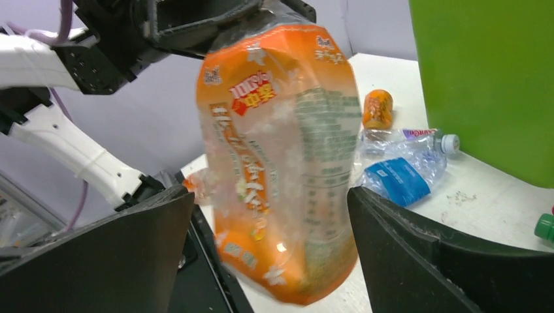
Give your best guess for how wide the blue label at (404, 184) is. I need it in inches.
3.3in
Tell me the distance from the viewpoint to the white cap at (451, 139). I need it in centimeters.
46.6cm
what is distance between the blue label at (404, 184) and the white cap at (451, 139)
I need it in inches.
4.4in
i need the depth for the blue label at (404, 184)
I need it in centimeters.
44.8cm
